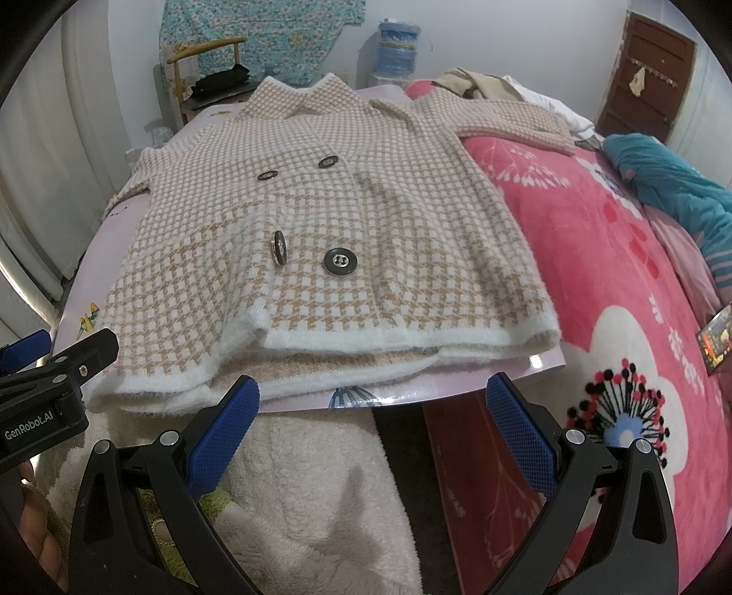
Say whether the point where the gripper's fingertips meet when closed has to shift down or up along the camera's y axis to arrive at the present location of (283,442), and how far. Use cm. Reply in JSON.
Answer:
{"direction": "down", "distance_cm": 6.0}

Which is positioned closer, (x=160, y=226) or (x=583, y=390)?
(x=583, y=390)

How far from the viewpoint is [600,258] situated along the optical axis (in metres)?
0.24

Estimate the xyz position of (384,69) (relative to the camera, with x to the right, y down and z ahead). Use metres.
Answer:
(0.072, -1.431, 1.290)

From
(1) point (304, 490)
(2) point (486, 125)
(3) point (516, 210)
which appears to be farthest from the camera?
(2) point (486, 125)

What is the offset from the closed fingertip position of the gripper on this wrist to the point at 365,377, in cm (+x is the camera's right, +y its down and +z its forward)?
(-0.6, 1.4, 6.6)

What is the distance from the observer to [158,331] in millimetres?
192

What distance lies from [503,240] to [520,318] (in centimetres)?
9.1

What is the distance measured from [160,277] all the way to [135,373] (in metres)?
0.10

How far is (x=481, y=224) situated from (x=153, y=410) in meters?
0.34

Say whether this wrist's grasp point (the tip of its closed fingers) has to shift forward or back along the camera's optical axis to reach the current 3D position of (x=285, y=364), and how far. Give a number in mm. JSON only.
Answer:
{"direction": "forward", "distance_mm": 63}

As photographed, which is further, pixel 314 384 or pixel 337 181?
pixel 337 181

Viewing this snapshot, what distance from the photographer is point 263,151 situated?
13.84 inches

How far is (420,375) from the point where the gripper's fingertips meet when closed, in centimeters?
9.0

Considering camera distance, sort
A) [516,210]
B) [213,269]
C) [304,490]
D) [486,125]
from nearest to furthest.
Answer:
[304,490] < [213,269] < [516,210] < [486,125]

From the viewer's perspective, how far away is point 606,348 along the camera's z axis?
0.620 ft

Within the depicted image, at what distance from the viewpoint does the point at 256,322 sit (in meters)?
0.18

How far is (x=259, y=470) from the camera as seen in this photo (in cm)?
16.3

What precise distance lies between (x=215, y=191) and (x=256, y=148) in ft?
0.37

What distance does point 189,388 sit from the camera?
17.2cm

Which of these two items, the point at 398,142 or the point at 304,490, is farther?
the point at 398,142

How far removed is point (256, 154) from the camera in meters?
0.34

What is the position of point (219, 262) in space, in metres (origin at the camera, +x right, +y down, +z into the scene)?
(-0.133, -0.037, 0.221)

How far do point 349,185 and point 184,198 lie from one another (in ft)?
0.71

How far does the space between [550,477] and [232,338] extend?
0.20m

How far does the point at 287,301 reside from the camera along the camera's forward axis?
201 millimetres

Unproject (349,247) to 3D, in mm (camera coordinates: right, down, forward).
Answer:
(-20, -51, 247)
